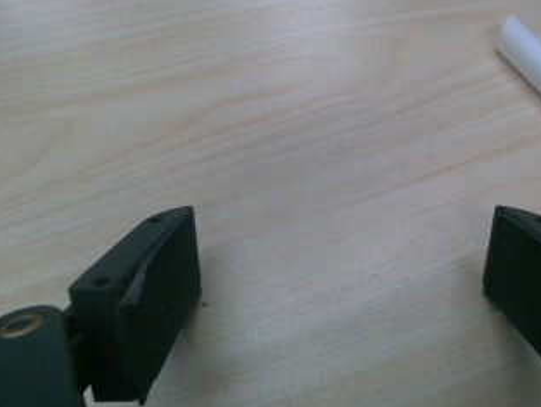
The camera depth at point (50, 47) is 16.3 centimetres.
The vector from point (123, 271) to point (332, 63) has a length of 11.8 centimetres.
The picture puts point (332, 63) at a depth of 14.9 centimetres.
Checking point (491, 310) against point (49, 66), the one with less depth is point (491, 310).
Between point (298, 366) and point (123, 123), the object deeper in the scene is point (123, 123).
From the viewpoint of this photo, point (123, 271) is 6.5 centimetres away.
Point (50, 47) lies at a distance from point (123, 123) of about 5.6 centimetres.
